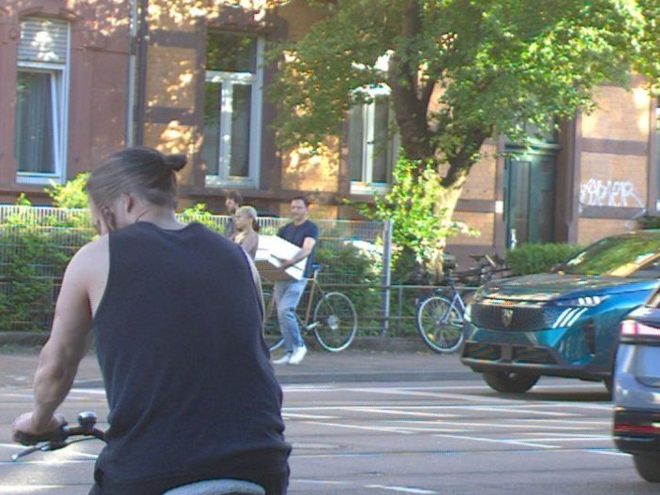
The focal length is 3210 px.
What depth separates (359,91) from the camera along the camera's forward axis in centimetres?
3892

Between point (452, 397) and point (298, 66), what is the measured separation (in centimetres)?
1421

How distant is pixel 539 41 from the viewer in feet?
123

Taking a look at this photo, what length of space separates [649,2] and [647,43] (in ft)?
8.43

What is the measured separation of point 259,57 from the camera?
44331mm

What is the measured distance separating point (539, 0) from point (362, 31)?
282 centimetres

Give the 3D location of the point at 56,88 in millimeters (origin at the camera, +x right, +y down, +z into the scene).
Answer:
(-3392, -1955, 39861)

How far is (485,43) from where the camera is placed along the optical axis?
3781cm

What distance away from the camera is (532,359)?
30196mm

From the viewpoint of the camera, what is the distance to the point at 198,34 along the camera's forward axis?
40.7 m

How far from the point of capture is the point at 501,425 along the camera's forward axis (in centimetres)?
2553

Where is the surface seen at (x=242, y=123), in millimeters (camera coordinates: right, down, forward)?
(-1202, -1699, 44154)

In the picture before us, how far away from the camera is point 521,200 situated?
44693 mm

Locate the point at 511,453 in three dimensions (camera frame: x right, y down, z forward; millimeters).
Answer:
(1245, 1408, 22082)

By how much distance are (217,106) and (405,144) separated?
12.3ft

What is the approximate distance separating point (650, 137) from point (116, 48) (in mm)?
10062

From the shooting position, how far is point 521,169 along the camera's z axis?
1760 inches
